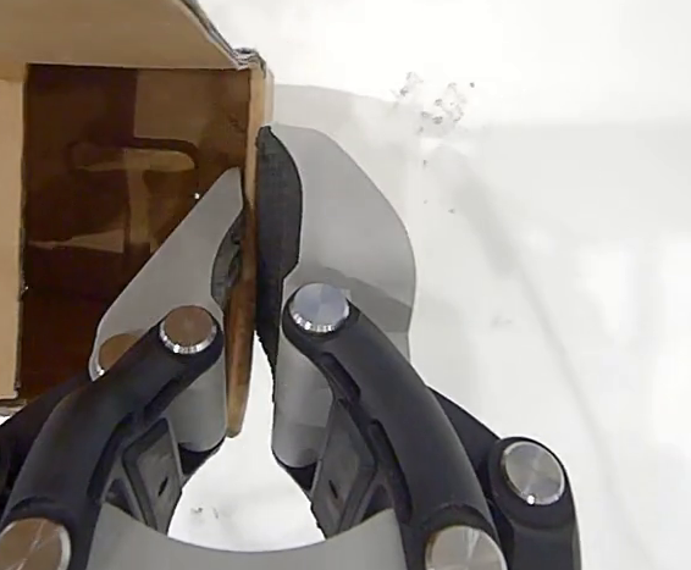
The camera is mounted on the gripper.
* **sensor-to-pixel [159, 433] distance (cm):** 8.2
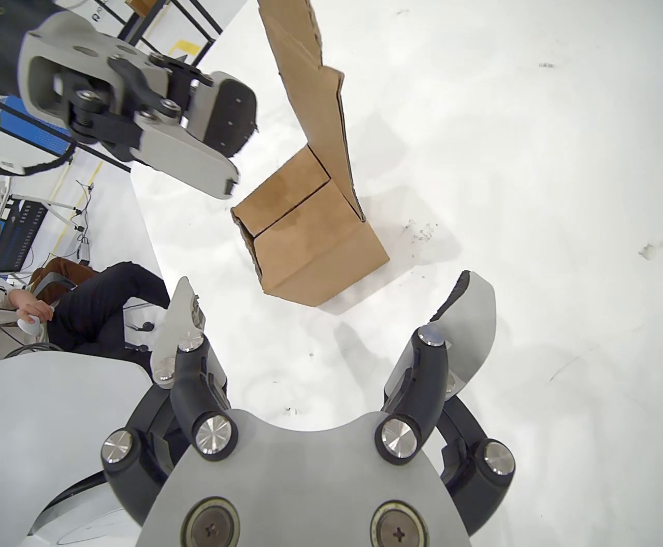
* **sensor-to-carton at [311, 243] distance (cm):** 15.7
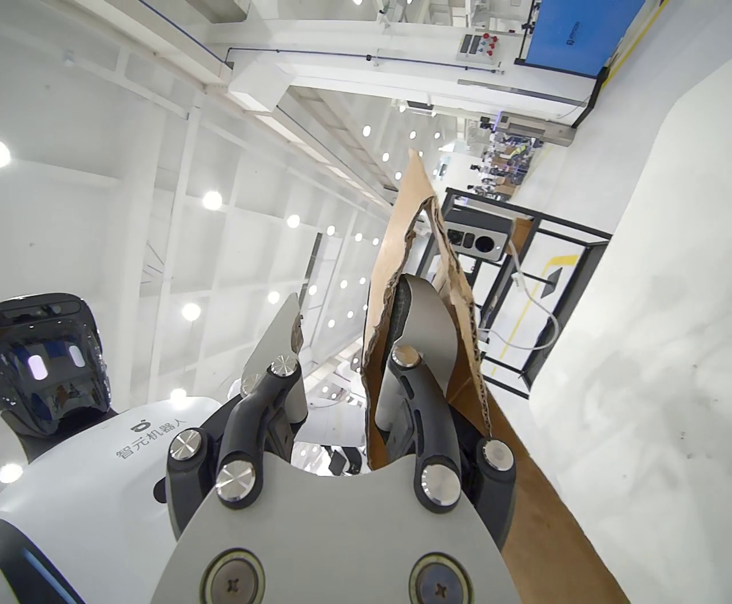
* **sensor-to-pixel [162, 426] distance (cm):** 32.3
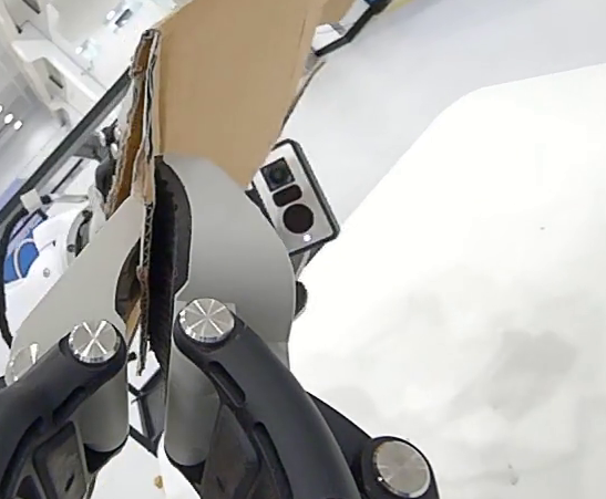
* **sensor-to-pixel [233, 364] distance (cm):** 8.1
